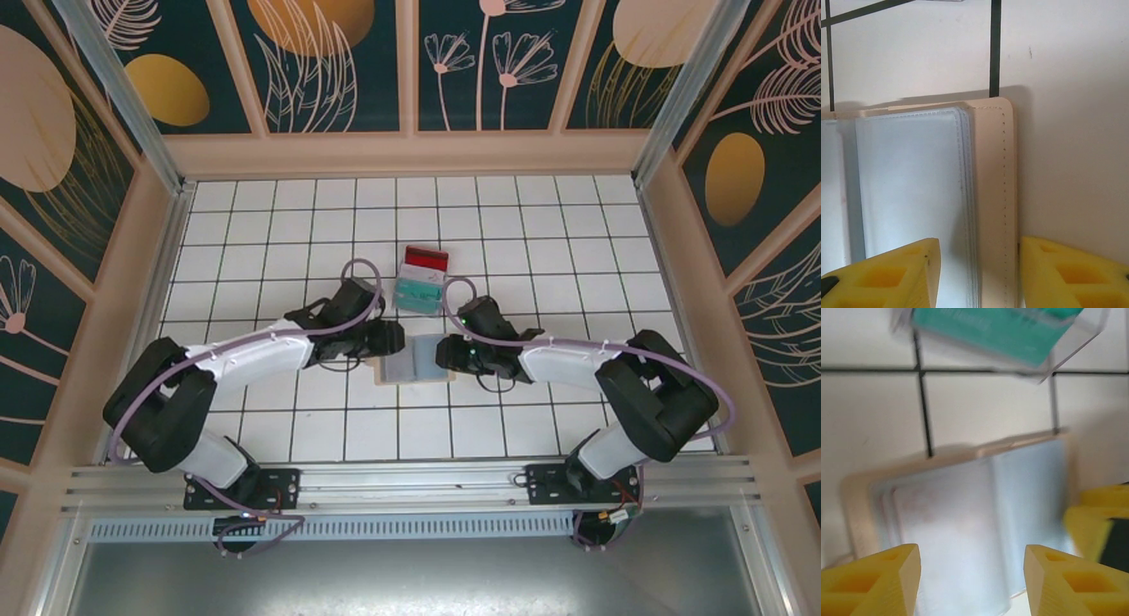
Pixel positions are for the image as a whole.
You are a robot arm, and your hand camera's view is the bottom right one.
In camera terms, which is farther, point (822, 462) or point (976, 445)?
point (976, 445)

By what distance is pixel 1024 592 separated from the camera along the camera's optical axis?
0.18m

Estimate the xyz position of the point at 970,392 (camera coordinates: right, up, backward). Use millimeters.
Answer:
(-3, 42, -155)

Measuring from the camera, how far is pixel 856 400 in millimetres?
125

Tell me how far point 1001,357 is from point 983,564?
127 mm

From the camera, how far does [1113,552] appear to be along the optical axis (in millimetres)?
140

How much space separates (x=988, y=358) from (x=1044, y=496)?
0.322 feet

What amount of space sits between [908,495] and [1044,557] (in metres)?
0.08

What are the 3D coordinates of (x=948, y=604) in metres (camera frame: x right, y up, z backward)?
(-0.015, -0.082, -0.146)

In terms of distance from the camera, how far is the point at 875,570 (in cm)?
6.9

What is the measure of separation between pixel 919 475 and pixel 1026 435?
82 millimetres

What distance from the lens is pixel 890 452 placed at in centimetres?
13.4

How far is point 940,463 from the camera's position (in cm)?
14.5

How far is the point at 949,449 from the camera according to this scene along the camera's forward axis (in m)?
0.15

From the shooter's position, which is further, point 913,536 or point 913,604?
point 913,536

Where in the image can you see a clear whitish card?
(1079, 340)

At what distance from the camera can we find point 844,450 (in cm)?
12.3

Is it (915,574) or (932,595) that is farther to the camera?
(932,595)
